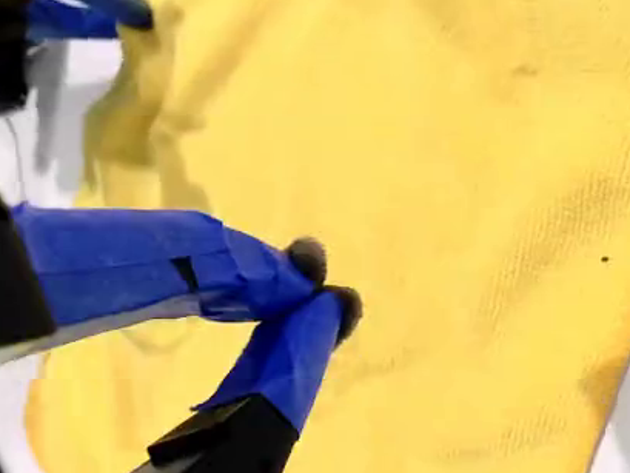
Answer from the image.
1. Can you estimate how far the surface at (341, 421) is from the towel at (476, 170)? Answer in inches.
4.5 inches
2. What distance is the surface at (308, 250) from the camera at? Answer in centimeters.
13.0 centimeters
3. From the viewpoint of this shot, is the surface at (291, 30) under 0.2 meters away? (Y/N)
N
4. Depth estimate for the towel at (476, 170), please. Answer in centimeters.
23.8 centimeters
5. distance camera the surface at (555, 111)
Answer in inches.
8.5 inches
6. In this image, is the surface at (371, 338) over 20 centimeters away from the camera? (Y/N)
Y
